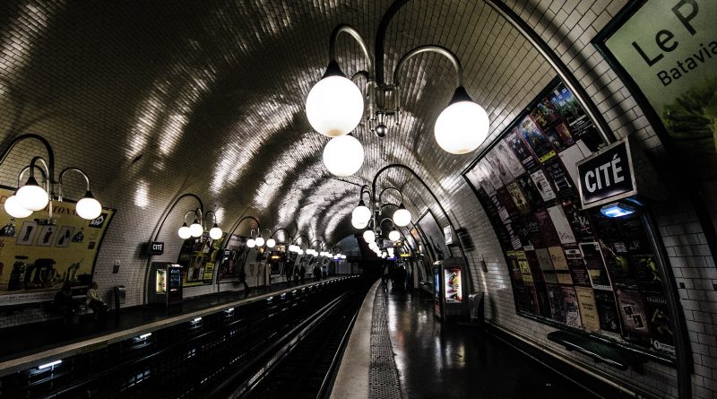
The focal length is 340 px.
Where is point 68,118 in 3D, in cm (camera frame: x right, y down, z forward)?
(-577, -161, 667)

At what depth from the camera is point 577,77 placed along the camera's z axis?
330 cm

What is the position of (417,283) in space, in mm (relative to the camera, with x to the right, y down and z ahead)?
(4389, 6298, 25047)

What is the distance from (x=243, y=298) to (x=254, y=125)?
8.17m

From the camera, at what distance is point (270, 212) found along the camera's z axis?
18297 mm

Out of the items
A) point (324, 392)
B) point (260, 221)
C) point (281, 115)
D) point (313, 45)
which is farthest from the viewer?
point (260, 221)

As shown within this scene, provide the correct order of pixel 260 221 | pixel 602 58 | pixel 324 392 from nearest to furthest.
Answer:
pixel 602 58 < pixel 324 392 < pixel 260 221

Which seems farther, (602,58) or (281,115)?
(281,115)

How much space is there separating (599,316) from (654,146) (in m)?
2.59

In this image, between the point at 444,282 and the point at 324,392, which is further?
the point at 444,282

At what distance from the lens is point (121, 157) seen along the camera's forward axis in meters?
8.34

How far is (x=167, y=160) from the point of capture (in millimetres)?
9414

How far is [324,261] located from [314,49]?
43.9m

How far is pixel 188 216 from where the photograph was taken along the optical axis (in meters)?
13.3

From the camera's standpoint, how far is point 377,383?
4766 millimetres

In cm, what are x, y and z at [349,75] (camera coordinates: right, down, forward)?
(-20, -266, 720)

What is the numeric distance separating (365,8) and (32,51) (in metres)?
5.26

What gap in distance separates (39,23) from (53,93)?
1568mm

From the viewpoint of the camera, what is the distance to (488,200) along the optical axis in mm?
6660

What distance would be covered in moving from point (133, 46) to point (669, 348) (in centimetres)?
852

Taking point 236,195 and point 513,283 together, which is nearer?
point 513,283

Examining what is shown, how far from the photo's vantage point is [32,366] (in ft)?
15.4

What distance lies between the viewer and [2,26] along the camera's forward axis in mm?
4766
